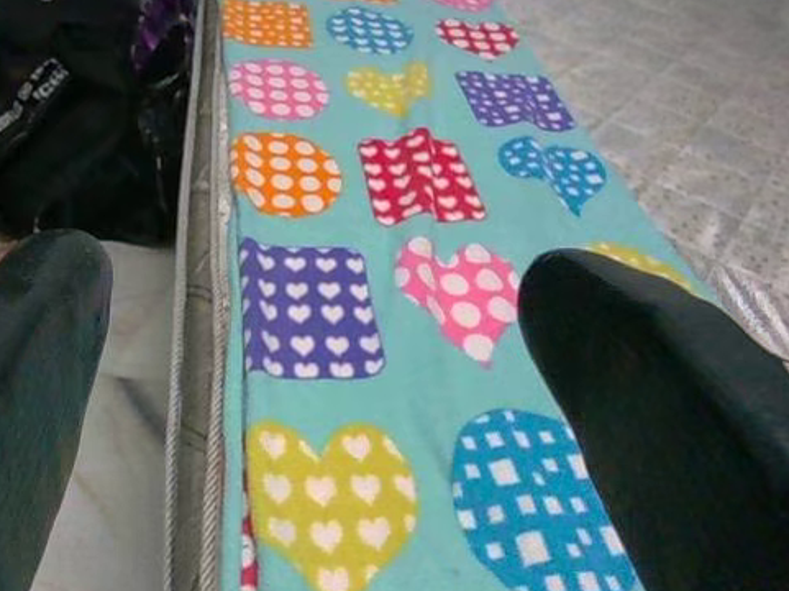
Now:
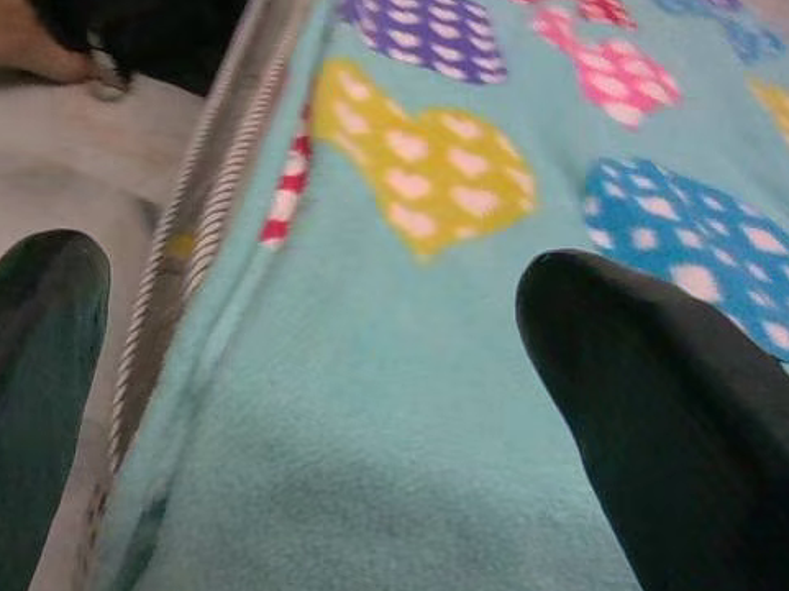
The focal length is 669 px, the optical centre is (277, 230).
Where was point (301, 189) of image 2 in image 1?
[256, 582]
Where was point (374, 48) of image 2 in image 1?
[282, 374]
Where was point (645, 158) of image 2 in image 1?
[495, 407]
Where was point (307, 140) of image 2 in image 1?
[251, 525]
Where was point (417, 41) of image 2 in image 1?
[313, 342]
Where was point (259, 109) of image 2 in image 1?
[212, 489]
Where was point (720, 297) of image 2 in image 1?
[548, 558]
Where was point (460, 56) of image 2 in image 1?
[347, 344]
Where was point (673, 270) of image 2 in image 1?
[517, 539]
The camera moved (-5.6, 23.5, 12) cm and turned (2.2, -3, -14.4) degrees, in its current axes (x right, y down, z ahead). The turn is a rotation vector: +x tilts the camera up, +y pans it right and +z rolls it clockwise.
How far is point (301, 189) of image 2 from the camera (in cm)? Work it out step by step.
Match in image 1: (256, 582)
Lens distortion: small
Corrected for the turn = (256, 582) rotated by (-2.2, 3, 14.4) degrees = (199, 602)
Shift in y = 602 - 189 = 413 px
Pixels from centre = 602 - 230 = 372 px
Depth = (focal length * move down - pixels from centre * move ahead) / shift = (669 * 23.5 - 372 * 12) / 413 = (15721.5 - 4464) / 413 = 11257.5 / 413 = 27.3 cm
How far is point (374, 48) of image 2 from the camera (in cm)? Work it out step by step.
Match in image 1: (282, 374)
Lens distortion: small
Corrected for the turn = (282, 374) rotated by (-2.2, 3, 14.4) degrees = (277, 402)
Shift in y = 402 - 48 = 354 px
Pixels from centre = 402 - 230 = 172 px
Depth = (focal length * move down - pixels from centre * move ahead) / shift = (669 * 23.5 - 172 * 12) / 354 = (15721.5 - 2064) / 354 = 13657.5 / 354 = 38.6 cm
